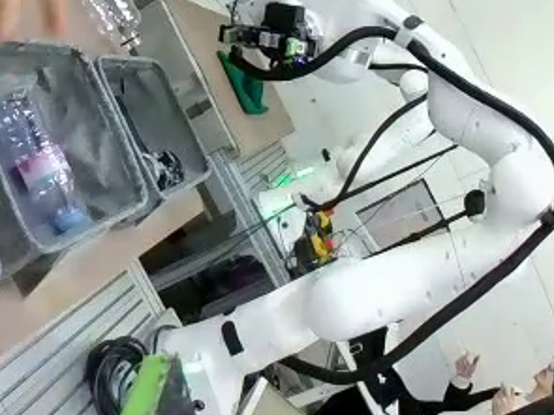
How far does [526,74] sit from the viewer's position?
323.9 centimetres

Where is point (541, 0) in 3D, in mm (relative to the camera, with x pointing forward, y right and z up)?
(3178, 1357, 1033)

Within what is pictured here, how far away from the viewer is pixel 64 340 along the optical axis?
0.654m

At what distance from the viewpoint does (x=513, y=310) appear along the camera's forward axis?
11.074 ft

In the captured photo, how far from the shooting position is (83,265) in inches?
29.02

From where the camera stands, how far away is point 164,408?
0.404ft

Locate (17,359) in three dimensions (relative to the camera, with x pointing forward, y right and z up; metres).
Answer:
(0.578, -0.234, -0.140)

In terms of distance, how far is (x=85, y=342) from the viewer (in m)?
0.689

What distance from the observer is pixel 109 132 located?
2.649ft

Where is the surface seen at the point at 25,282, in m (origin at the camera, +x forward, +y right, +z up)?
(0.614, -0.238, -0.073)

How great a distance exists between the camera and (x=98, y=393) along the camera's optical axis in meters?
0.660

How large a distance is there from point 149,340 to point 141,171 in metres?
0.209

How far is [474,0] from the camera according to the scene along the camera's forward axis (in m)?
3.208

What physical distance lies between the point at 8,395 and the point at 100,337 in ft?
0.597
